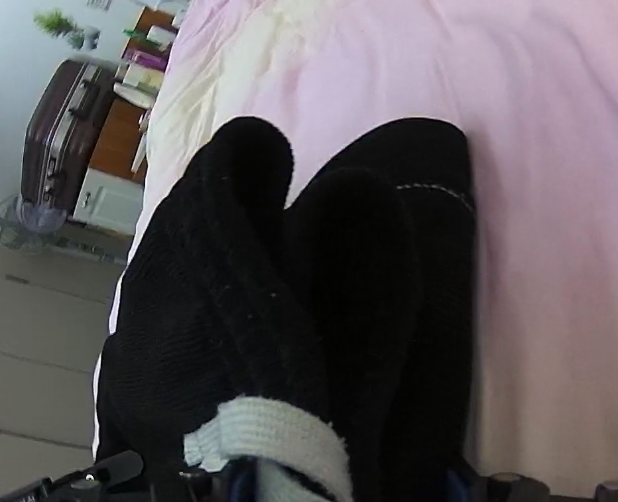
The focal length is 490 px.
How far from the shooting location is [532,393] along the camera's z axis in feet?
0.390

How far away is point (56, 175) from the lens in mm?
1614

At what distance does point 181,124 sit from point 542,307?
522mm

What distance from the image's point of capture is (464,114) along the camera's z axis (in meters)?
0.183

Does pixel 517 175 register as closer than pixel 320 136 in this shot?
Yes

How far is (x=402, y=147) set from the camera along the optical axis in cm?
17.4

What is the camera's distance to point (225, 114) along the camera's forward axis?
1.625 ft

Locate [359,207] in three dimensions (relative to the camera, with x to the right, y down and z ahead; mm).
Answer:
(13, -11, 126)

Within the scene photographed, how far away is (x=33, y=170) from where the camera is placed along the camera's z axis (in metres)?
1.602

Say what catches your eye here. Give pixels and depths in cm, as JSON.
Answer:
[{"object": "pale drawstring", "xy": [295, 460], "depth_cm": 9.0}]

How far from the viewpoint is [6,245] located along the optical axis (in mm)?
2371

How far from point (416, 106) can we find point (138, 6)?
1518 mm

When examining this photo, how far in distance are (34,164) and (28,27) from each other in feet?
1.696

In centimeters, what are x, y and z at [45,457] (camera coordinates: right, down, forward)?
(-148.1, 106.1, 231.2)

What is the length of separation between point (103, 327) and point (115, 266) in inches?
14.49

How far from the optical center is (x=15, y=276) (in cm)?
251.2

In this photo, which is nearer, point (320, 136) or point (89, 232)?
point (320, 136)

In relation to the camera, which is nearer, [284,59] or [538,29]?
[538,29]
